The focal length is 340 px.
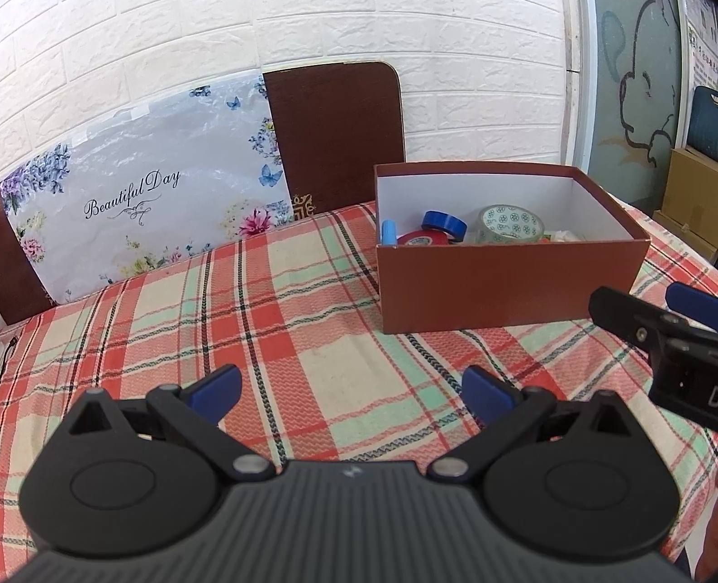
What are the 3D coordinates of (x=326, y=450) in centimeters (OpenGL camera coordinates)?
(-2.4, -11.8, -23.0)

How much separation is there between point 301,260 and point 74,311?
37.9cm

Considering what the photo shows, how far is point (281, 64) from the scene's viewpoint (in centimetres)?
39.7

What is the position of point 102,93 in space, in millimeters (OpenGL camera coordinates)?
(-360, 281, -309)

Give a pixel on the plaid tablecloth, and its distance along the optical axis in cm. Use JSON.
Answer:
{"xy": [314, 324], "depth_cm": 33.6}

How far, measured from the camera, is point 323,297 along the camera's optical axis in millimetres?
368

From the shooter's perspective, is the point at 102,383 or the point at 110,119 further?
the point at 110,119

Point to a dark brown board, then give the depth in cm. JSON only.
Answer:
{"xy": [336, 138], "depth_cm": 47.4}

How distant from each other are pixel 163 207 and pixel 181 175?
56 mm

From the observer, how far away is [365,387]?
27.3 centimetres

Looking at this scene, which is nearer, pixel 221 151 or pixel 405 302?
pixel 405 302

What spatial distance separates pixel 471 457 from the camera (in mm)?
62

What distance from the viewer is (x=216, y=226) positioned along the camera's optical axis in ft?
1.564

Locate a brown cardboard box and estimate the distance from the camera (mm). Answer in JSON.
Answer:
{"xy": [508, 288], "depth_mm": 275}

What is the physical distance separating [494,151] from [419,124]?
19.3 cm

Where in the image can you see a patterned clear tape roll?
(509,223)

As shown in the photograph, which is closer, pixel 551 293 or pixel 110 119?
pixel 551 293

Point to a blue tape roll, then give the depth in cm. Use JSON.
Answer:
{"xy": [444, 222], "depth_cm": 38.0}

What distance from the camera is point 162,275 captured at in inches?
16.95

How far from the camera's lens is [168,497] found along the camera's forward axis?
0.045m

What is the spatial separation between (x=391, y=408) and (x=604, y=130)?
3.045ft

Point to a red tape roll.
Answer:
[420,238]

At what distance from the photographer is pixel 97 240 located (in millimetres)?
402
